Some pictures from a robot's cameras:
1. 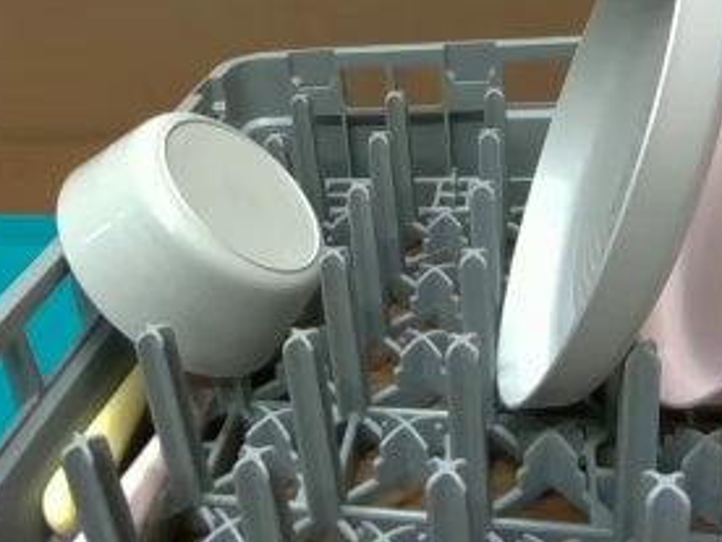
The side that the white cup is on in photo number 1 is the left.
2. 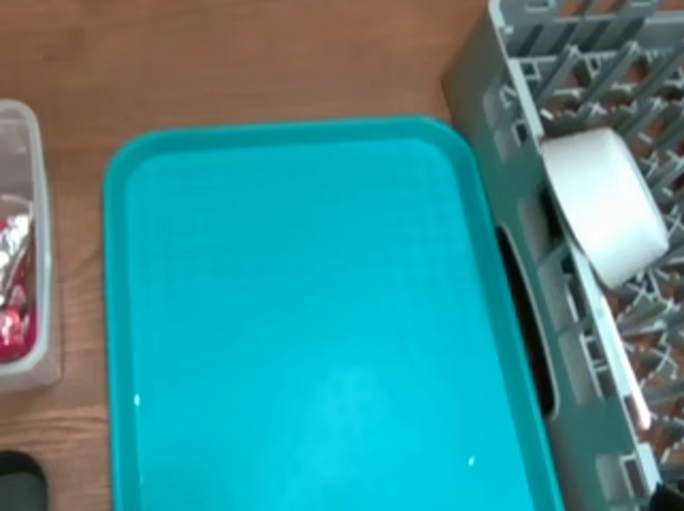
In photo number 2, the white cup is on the right.
